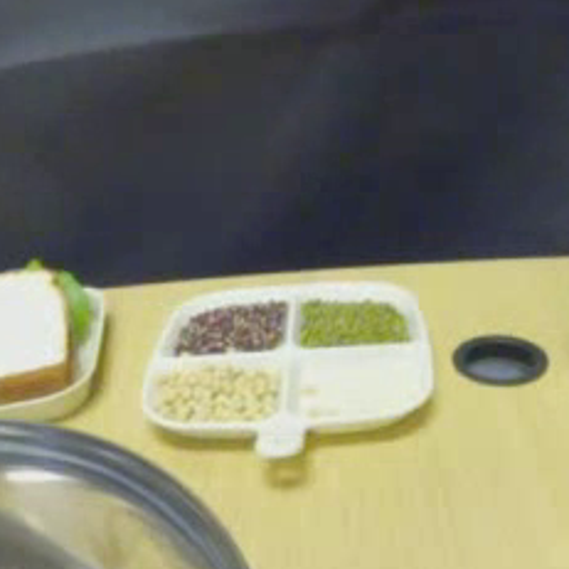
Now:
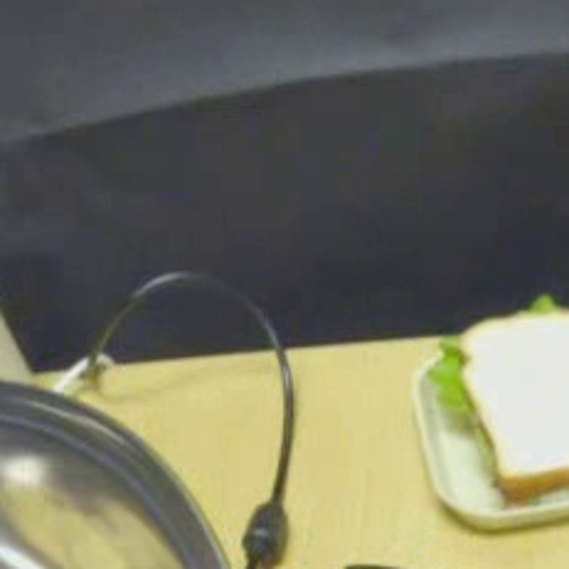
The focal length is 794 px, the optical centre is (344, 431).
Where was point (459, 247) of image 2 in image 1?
[26, 226]
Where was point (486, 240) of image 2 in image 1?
[48, 219]
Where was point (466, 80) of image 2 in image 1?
[23, 81]
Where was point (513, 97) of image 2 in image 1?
[61, 93]
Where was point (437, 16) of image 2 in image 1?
[1, 28]
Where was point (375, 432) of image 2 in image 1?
out of view
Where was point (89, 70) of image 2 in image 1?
out of view
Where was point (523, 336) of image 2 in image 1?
out of view
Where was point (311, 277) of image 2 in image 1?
out of view
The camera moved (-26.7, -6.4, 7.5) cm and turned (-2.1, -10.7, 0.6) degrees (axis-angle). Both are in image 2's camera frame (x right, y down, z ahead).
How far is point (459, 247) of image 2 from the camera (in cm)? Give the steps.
Same point in image 1: (26, 226)
Lens distortion: too large to triangulate
Depth: about 64.1 cm
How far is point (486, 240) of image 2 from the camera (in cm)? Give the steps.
Same point in image 1: (48, 219)
Lens distortion: too large to triangulate
Depth: about 63.5 cm
